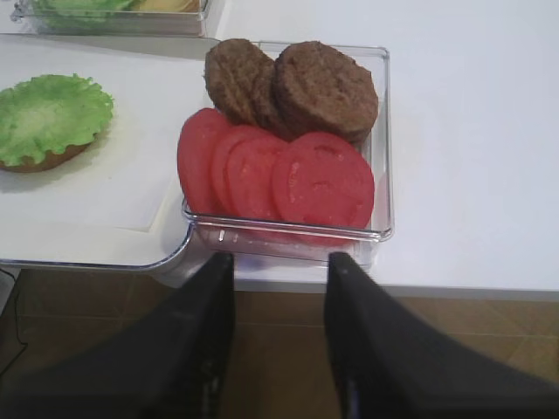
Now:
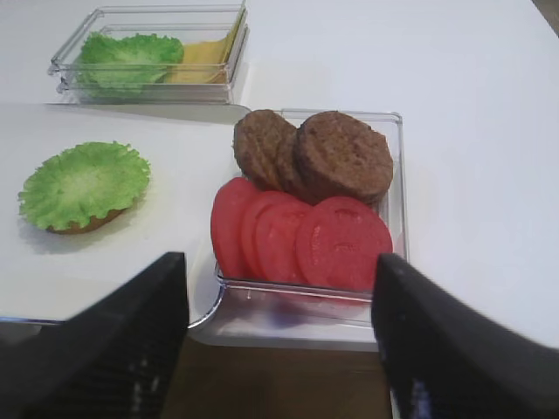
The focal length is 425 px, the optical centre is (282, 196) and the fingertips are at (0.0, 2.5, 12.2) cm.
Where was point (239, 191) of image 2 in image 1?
[209, 123]
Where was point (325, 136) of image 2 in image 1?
[305, 68]
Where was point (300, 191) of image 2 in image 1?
[277, 127]
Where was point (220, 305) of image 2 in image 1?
[189, 245]
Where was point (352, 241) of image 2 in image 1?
[332, 179]
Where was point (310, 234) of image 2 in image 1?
[287, 171]
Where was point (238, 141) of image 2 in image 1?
[210, 71]
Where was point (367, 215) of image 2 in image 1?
[349, 153]
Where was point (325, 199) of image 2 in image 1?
[304, 135]
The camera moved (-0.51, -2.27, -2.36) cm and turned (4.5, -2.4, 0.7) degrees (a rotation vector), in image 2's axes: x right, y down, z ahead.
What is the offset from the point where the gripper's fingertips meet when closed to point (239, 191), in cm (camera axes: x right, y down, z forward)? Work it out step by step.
Same point in image 1: (209, 123)
Lens distortion: small
Without the rotation = (209, 123) rotated by (-4.5, 2.4, -0.7) degrees = (227, 158)
Shift in y = 158 - 191 = -33 px
Pixels from centre = 158 - 196 = -38 px
Depth = (focal length * move down - pixels from centre * move ahead) / shift = (425 * (-2.27) - (-38) * (-2.36)) / (-33) = (-964.75 - 89.68) / (-33) = -1054.43 / (-33) = 32.0 cm
Right of the camera = (x - centre x) * depth / focal length = (239 - 282) * 32.0 / 425 = -3.2 cm
Down from the camera = (y - centre y) * depth / focal length = (191 - 196) * 32.0 / 425 = -0.4 cm
From the fingertips = (right, down, depth) - fingertips = (-3.2, -0.4, 32.0) - (0.0, 2.5, 12.2) = (-3.2, -2.9, 19.8) cm
Would the fingertips close on that exact spot? no
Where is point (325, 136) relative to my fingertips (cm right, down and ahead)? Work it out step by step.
Same point in image 1: (305, 68)
Lens distortion: small
Without the rotation = (305, 68) rotated by (-4.5, 2.4, -0.7) degrees = (321, 103)
Shift in y = 103 - 136 = -33 px
Pixels from centre = 103 - 196 = -93 px
Depth = (focal length * move down - pixels from centre * move ahead) / shift = (425 * (-2.27) - (-93) * (-2.36)) / (-33) = (-964.75 - 219.48) / (-33) = -1184.23 / (-33) = 35.9 cm
Right of the camera = (x - centre x) * depth / focal length = (325 - 282) * 35.9 / 425 = 3.6 cm
Down from the camera = (y - centre y) * depth / focal length = (136 - 196) * 35.9 / 425 = -5.1 cm
From the fingertips = (right, down, depth) - fingertips = (3.6, -5.1, 35.9) - (0.0, 2.5, 12.2) = (3.6, -7.6, 23.7) cm
Would the fingertips close on that exact spot? no
